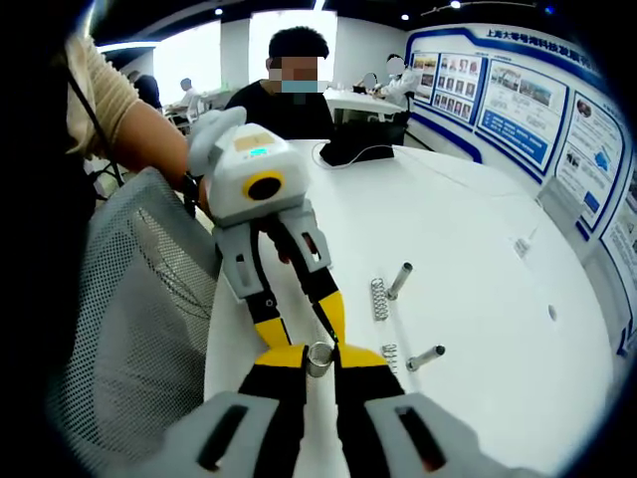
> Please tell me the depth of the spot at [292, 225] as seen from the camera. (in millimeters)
Approximately 173 mm.
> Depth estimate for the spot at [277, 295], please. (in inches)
I'd estimate 9.5 in.
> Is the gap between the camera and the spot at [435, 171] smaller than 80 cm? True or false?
true
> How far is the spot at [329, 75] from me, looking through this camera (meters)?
3.059 m or so.
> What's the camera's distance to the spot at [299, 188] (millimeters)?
About 152 mm from the camera.
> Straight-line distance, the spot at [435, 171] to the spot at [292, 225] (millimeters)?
approx 559 mm
